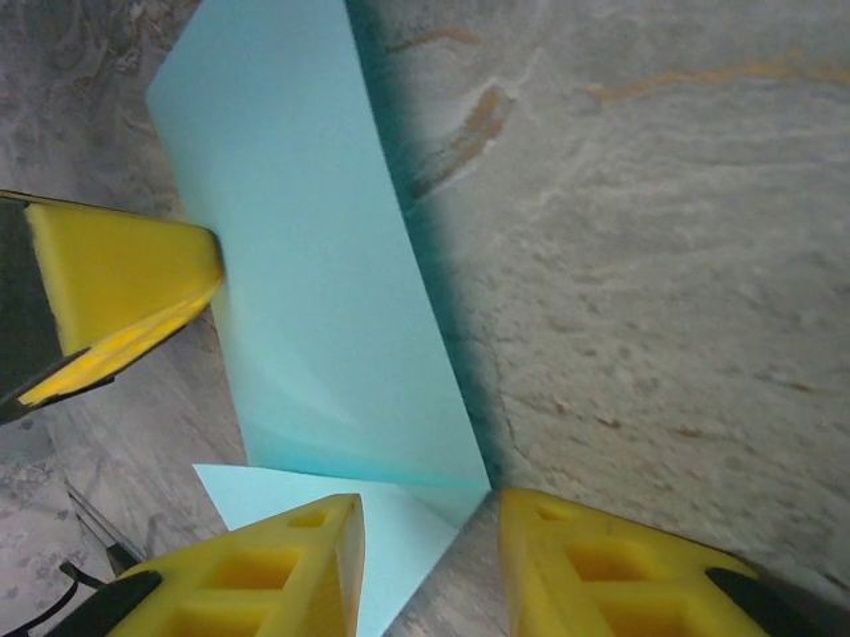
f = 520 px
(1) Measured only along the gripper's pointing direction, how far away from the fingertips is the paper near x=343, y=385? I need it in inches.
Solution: Still 1.1 inches.
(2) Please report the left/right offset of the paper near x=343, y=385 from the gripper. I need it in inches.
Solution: 0.8 inches to the left, approximately.
